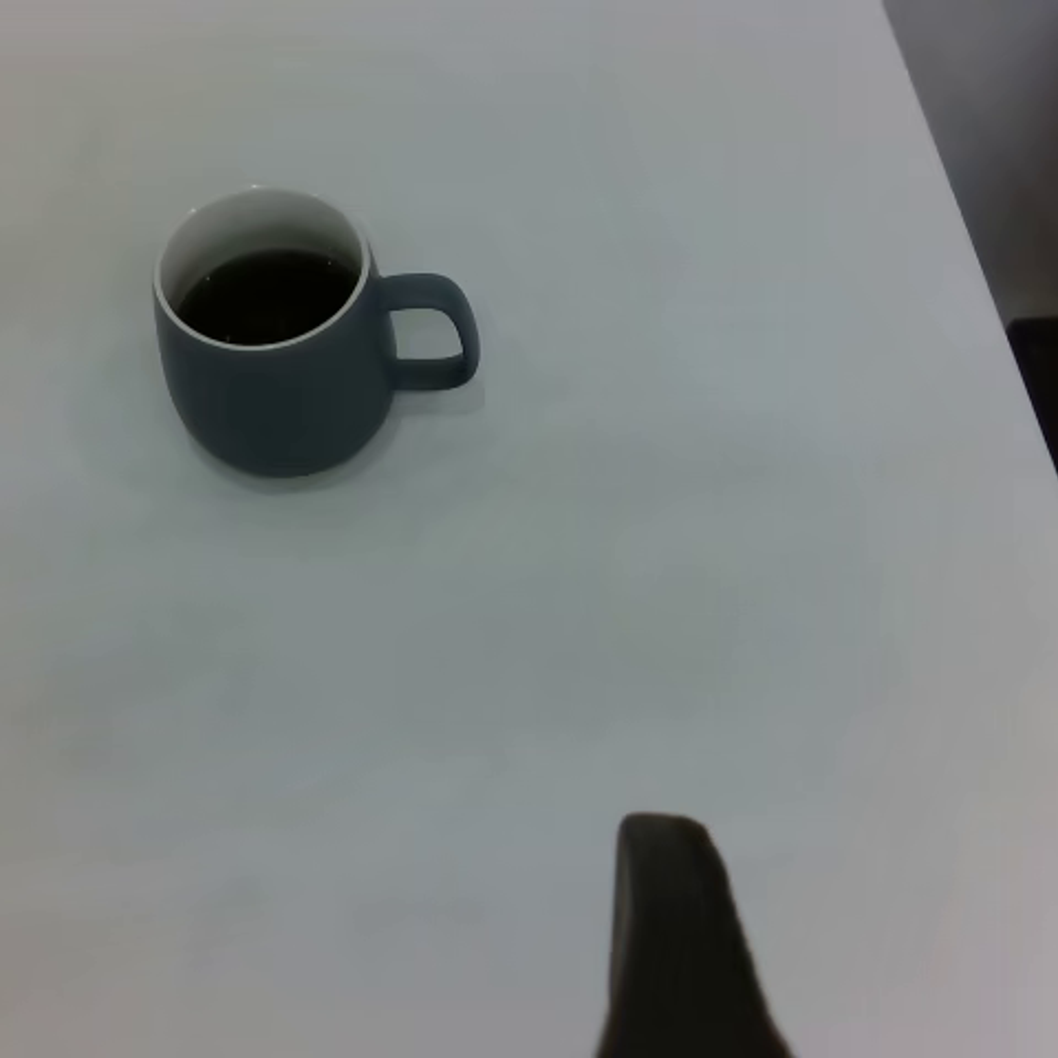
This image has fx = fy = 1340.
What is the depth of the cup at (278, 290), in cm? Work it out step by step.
Real size ≈ 11.7 cm
Opposite edges: (221, 201), (373, 436)
Apparent size = √((373 - 221)² + (436 - 201)²) = 280 px
Depth = focal length × real size / apparent size = 1340 × 11.7 / 280 = 56.0 cm
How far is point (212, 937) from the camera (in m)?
0.470
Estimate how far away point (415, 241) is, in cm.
63.5
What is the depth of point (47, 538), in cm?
55.2
